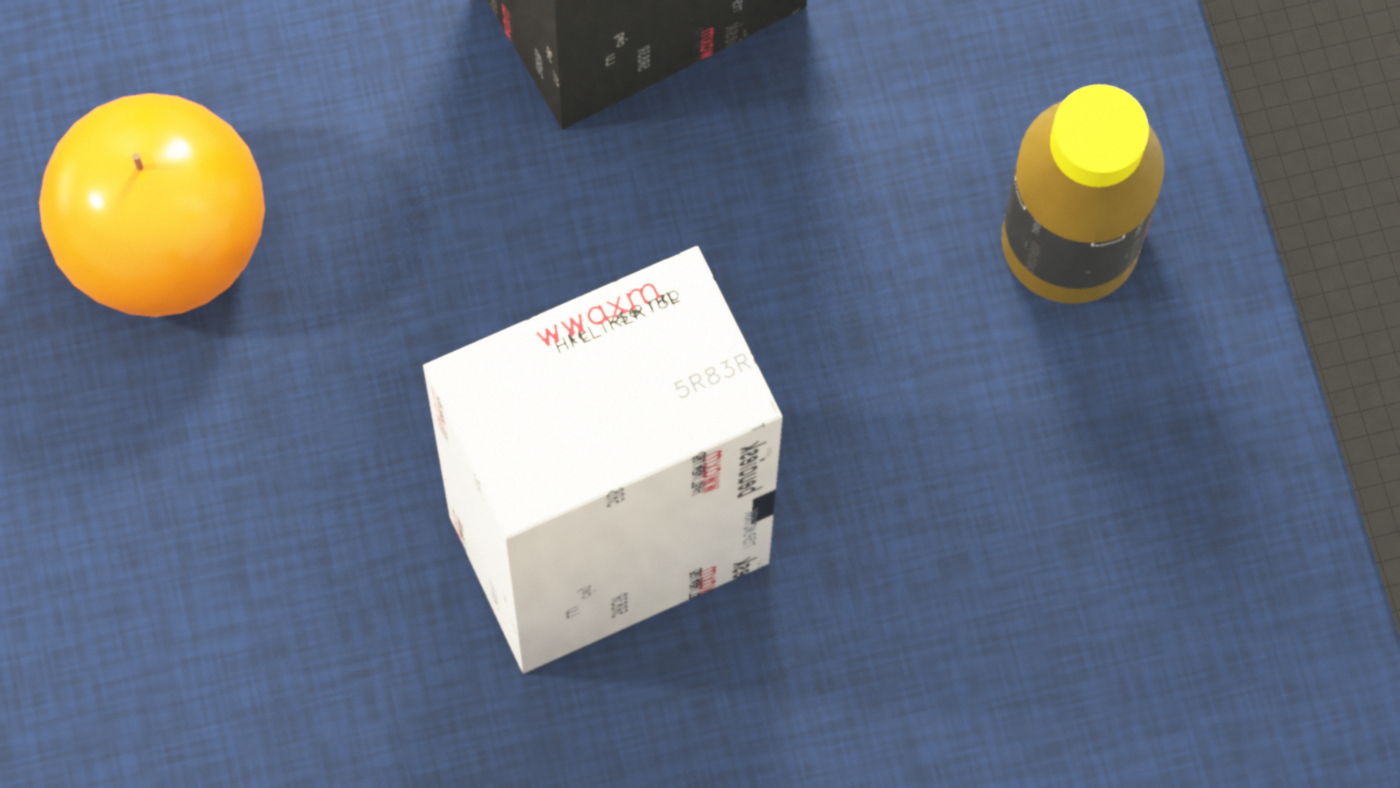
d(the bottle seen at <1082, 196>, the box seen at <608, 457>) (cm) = 20
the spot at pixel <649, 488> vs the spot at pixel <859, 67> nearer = spot at pixel <649, 488>
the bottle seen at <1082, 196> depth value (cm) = 129
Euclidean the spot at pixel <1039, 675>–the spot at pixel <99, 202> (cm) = 35
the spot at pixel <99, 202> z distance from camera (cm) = 131
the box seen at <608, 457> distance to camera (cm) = 118
